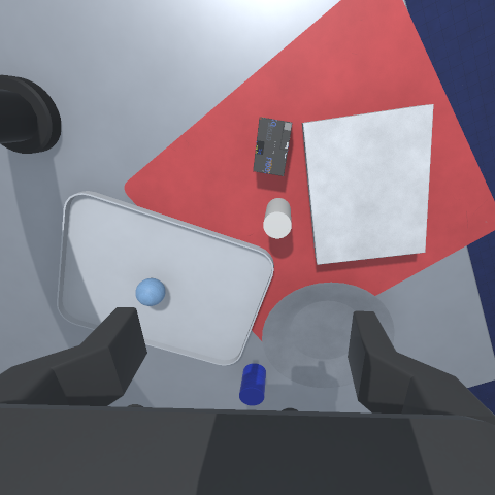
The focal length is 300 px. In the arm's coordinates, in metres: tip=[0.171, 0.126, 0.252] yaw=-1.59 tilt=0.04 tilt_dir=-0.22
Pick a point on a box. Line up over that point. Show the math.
Box: at (271, 146)
Spot straight below the gripper: (274, 178)
Error right in the picture: about -0.001 m
Error up in the picture: about 0.044 m
Picture right, in the arm's axes = (cos(yaw), sin(yaw)) = (cos(-1.59), sin(-1.59)) = (-0.019, -1.000)
Picture up, in the arm's axes = (-sin(yaw), cos(yaw)) = (1.000, -0.019)
Move = error right * picture right + error up * picture up = -0.001 * (-0.019, -1.000) + 0.044 * (1.000, -0.019) = (0.044, 0.000) m
Target = tip + move = (0.171, 0.126) + (0.044, 0.000) = (0.215, 0.126) m
Length of the move = sqrt(0.044^2 + 0.000^2) = 0.044 m
Lined up already (within 0.02 m)? 0.044 >= 0.02, so no
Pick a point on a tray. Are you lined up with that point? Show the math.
Tray: at (171, 254)
Spot straight below the gripper: (274, 178)
Error right in the picture: about -0.158 m
Error up in the picture: about -0.114 m
Picture right, in the arm's axes = (cos(yaw), sin(yaw)) = (cos(-1.59), sin(-1.59)) = (-0.019, -1.000)
Picture up, in the arm's axes = (-sin(yaw), cos(yaw)) = (1.000, -0.019)
Move = error right * picture right + error up * picture up = -0.158 * (-0.019, -1.000) + (-0.114) * (1.000, -0.019) = (-0.111, 0.160) m
Target = tip + move = (0.171, 0.126) + (-0.111, 0.160) = (0.060, 0.286) m
Length of the move = sqrt((-0.111)^2 + 0.160^2) = 0.195 m
Lined up (within 0.02 m)? 0.195 >= 0.02, so no
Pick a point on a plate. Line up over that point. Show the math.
Plate: at (318, 332)
Spot straight below the gripper: (274, 178)
Error right in the picture: about 0.072 m
Error up in the picture: about -0.260 m
Picture right, in the arm's axes = (cos(yaw), sin(yaw)) = (cos(-1.59), sin(-1.59)) = (-0.019, -1.000)
Picture up, in the arm's axes = (-sin(yaw), cos(yaw)) = (1.000, -0.019)
Move = error right * picture right + error up * picture up = 0.072 * (-0.019, -1.000) + (-0.260) * (1.000, -0.019) = (-0.261, -0.067) m
Target = tip + move = (0.171, 0.126) + (-0.261, -0.067) = (-0.090, 0.059) m
Length of the move = sqrt((-0.261)^2 + (-0.067)^2) = 0.269 m
Lined up already (within 0.02 m)? 0.269 >= 0.02, so no
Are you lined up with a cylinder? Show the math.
Cylinder: at (277, 219)
Spot straight below the gripper: (274, 178)
Error right in the picture: about 0.007 m
Error up in the picture: about -0.037 m
Picture right, in the arm's axes = (cos(yaw), sin(yaw)) = (cos(-1.59), sin(-1.59)) = (-0.019, -1.000)
Picture up, in the arm's axes = (-sin(yaw), cos(yaw)) = (1.000, -0.019)
Move = error right * picture right + error up * picture up = 0.007 * (-0.019, -1.000) + (-0.037) * (1.000, -0.019) = (-0.037, -0.006) m
Target = tip + move = (0.171, 0.126) + (-0.037, -0.006) = (0.134, 0.120) m
Length of the move = sqrt((-0.037)^2 + (-0.006)^2) = 0.037 m
Lined up (within 0.02 m)? 0.037 >= 0.02, so no
